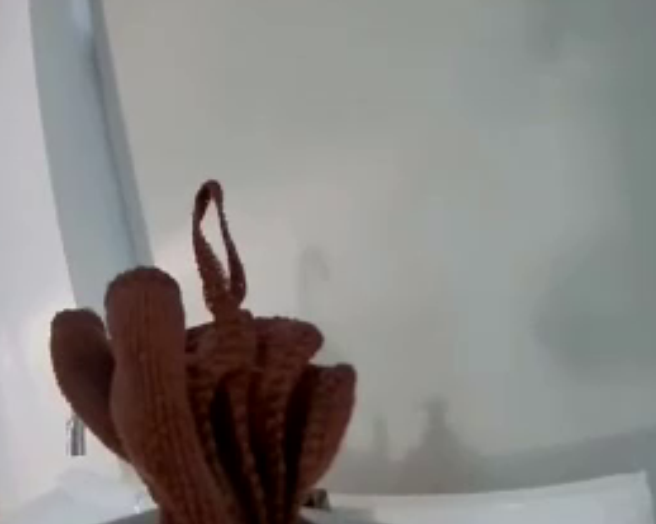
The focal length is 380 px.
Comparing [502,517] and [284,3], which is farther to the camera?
[284,3]

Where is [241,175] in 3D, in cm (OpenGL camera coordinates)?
(-14.6, 15.3, -66.0)

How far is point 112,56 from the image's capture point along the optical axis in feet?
2.625

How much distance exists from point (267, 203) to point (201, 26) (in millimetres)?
406

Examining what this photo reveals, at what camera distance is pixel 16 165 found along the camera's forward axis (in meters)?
0.697

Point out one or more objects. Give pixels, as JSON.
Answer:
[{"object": "bunched rust-red knitted cloth", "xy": [203, 406]}]

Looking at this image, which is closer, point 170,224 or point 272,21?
point 272,21

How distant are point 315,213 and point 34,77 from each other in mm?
710

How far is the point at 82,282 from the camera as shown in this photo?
64.7 centimetres

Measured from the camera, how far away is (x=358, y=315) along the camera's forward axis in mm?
583

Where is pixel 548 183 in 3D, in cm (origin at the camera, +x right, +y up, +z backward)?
(28.6, 10.5, -49.2)

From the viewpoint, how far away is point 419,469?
539 millimetres

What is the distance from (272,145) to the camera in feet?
2.098

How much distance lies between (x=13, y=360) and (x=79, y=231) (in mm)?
429

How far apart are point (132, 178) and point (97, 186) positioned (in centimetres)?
8.5

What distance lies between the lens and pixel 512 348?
503 mm

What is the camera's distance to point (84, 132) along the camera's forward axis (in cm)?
75.8

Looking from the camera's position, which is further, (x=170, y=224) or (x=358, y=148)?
(x=170, y=224)
